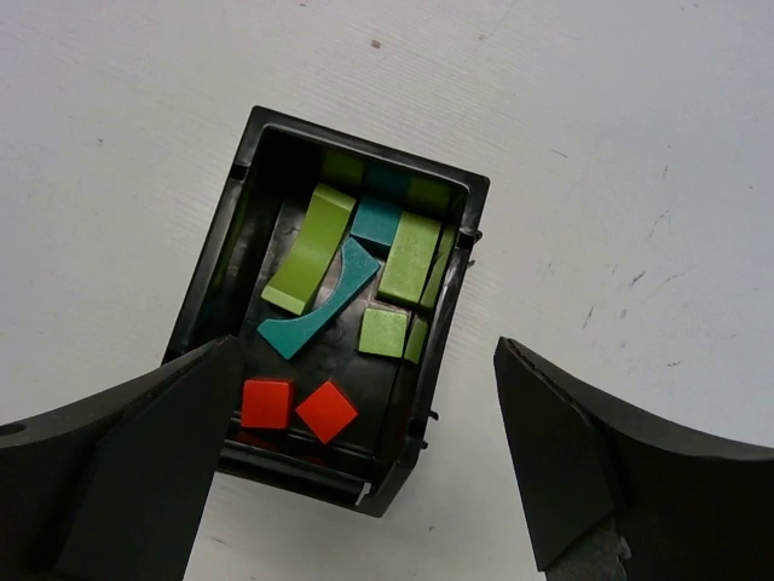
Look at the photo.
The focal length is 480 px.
Suppose the wrist-camera picture is spun 180 degrees. Of the red cube at x=267, y=398 or the lime bar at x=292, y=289, which ends up closer to the image's top?
=> The red cube.
After applying np.flipud to the image, which would appear higher, the lime bar or the red cube at x=267, y=398?
=> The red cube.
